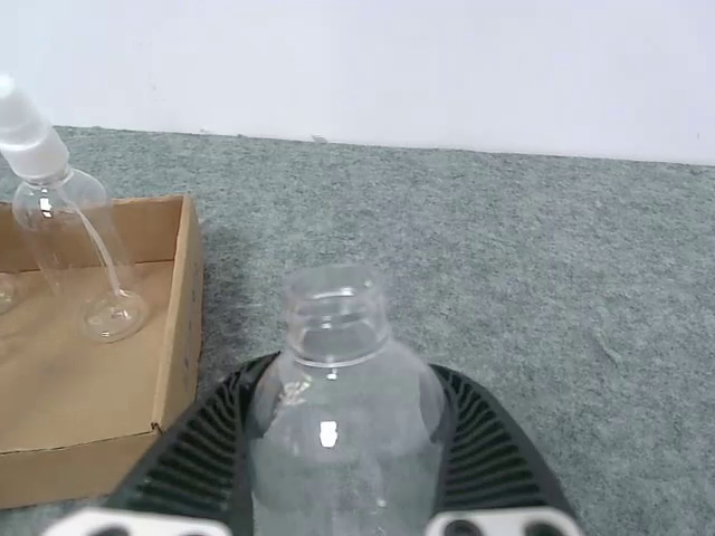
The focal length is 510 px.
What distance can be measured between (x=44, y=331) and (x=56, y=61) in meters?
0.221

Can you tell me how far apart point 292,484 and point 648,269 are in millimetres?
289

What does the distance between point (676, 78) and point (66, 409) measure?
0.427m

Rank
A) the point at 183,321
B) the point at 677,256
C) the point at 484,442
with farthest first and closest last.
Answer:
the point at 677,256 → the point at 183,321 → the point at 484,442

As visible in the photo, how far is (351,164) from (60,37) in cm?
23.0

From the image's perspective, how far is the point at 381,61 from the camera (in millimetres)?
358

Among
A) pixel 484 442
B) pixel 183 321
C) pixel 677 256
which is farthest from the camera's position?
pixel 677 256

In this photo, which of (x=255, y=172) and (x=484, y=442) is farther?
(x=255, y=172)

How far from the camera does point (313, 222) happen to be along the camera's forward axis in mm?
341

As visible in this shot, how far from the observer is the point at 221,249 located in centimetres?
32.2

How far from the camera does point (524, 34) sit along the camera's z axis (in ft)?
1.105

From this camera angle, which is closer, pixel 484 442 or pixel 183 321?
pixel 484 442

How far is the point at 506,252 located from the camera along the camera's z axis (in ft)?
1.060

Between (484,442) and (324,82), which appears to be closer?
(484,442)

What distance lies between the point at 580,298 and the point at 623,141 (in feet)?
0.522

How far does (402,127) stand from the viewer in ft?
1.287

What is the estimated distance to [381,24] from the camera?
34.1 centimetres

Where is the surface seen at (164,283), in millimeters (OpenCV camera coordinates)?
(-112, 10, 301)

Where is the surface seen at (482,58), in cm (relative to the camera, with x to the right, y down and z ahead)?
(8.9, -14.4, 35.1)

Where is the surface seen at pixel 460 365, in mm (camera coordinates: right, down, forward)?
(57, 53, 268)

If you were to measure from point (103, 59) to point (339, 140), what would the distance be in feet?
0.603

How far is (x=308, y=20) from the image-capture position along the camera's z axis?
0.346m

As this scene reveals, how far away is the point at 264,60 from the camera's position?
1.205ft
